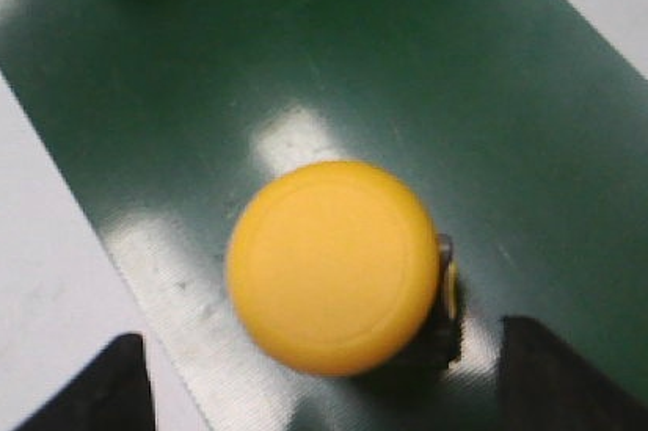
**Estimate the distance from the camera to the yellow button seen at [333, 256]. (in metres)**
about 0.128 metres

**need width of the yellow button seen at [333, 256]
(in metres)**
about 0.036 metres

